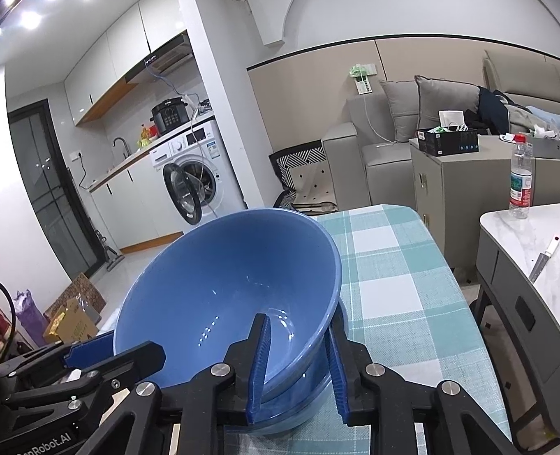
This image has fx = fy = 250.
- Along the viewing direction, how far away is the spot at pixel (x=290, y=349), in m?
- Roughly 0.17 meters from the viewpoint.
- Quick one: depth of the spot at pixel (x=153, y=118), in m?
- I'd estimate 1.67 meters.
- Tell me how far into the scene the spot at pixel (x=318, y=171) sits, measured from the camera. (in m)
- The camera is 2.08 meters from the spot at pixel (x=318, y=171).
- Measure the spot at pixel (x=153, y=118) to the spot at pixel (x=385, y=62), straight line. (in m)
- Roughly 1.81 meters.
- If I drew a straight line from the spot at pixel (x=282, y=386) to the spot at pixel (x=317, y=46), how long would it be, in m?
- That's roughly 2.13 meters.
